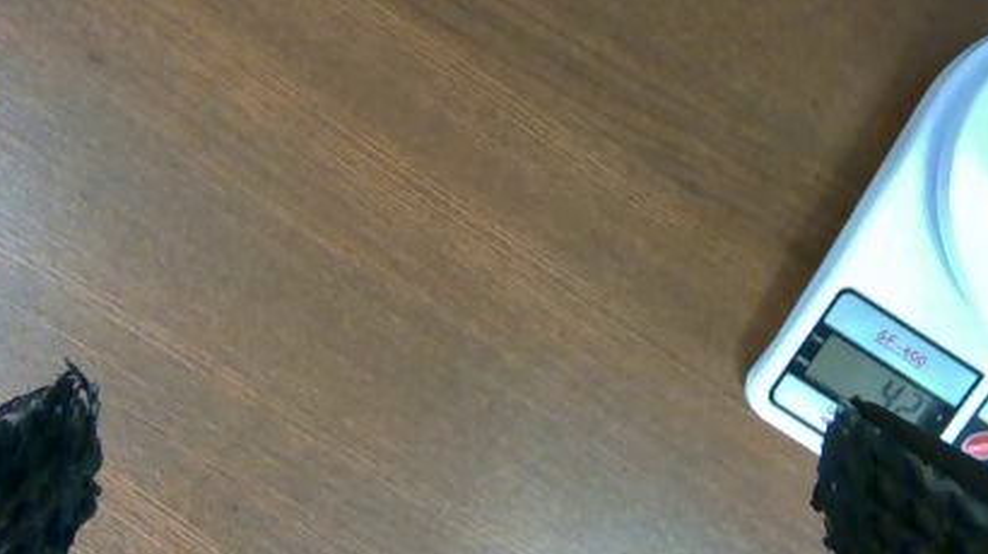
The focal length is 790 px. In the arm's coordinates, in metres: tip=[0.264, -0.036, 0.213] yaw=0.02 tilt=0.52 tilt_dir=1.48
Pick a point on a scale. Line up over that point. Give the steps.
Scale: at (941, 328)
Spot straight below the gripper: (435, 279)
Error right in the image ≈ 0.200 m
Error up in the image ≈ -0.017 m
Image right, in the arm's axes = (cos(yaw), sin(yaw)) = (cos(0.02), sin(0.02)) = (1.000, 0.020)
Image up, in the arm's axes = (-sin(yaw), cos(yaw)) = (-0.020, 1.000)
Move = error right * image right + error up * image up = 0.200 * (1.000, 0.020) + (-0.017) * (-0.020, 1.000) = (0.200, -0.013) m
Goal = tip + move = (0.264, -0.036) + (0.200, -0.013) = (0.464, -0.049) m
Distance to move = sqrt(0.200^2 + (-0.013)^2) = 0.200 m
Lined up already (within 0.02 m)? 0.200 >= 0.02, so no
